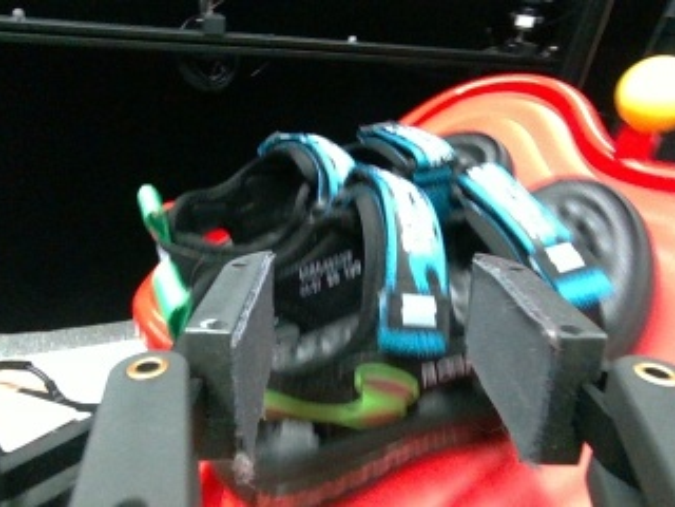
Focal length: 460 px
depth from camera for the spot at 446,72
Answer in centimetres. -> about 127.1 centimetres
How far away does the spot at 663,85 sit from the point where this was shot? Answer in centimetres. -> about 20.8 centimetres
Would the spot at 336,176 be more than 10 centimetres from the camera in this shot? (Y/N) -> Y
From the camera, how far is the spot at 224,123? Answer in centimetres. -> about 115.8 centimetres
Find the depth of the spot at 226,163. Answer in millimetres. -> about 1220 millimetres
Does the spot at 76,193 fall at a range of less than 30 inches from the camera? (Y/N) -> N
